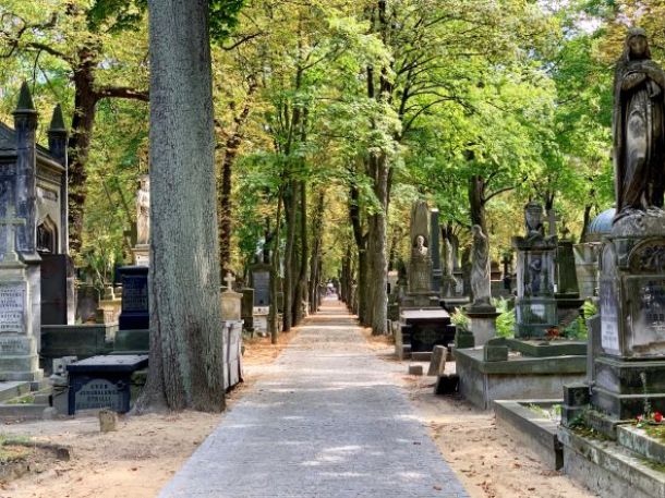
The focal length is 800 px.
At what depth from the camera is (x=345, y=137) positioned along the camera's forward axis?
78.4 ft

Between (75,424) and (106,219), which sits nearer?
(75,424)

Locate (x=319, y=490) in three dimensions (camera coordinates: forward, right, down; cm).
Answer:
(655, -10, 199)

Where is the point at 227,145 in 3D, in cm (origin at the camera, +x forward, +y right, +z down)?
(2367, -313, -308)

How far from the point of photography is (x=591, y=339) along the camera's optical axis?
751 cm

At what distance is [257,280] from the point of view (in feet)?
104

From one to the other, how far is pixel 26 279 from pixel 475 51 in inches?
589

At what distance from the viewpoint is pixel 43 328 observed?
50.5ft

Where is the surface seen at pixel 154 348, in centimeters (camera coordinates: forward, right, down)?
(1102, -247, 137)

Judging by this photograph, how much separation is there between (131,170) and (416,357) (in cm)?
1396

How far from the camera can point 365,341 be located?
1002 inches

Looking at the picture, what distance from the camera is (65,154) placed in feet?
63.4

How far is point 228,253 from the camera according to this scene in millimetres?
26516

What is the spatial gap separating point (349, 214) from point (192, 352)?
2646 cm

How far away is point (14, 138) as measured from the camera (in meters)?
16.2

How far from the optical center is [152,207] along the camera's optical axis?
1108cm

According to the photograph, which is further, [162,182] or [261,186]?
[261,186]

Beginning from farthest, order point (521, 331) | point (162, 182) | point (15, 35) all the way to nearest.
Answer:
point (15, 35) > point (521, 331) > point (162, 182)

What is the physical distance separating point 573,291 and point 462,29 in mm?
9208

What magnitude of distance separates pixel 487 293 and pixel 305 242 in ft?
57.3

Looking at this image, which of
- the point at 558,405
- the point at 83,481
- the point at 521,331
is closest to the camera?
the point at 83,481

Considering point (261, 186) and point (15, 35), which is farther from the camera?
point (261, 186)

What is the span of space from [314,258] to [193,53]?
35.6 meters
